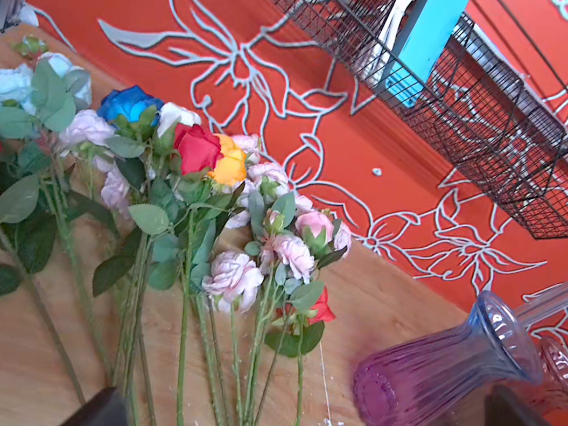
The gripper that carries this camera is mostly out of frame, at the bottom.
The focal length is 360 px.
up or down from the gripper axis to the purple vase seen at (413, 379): Down
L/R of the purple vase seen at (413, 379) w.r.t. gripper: Right
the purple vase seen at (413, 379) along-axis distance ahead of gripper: 23.4 cm
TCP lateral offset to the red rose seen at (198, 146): Left by 10.8 cm
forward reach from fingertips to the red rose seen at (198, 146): 30.9 cm
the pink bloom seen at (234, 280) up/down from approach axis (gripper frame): Down by 17.6 cm
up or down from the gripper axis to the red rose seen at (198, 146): Down
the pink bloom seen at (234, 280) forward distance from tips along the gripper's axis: 26.8 cm
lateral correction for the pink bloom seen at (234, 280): Left
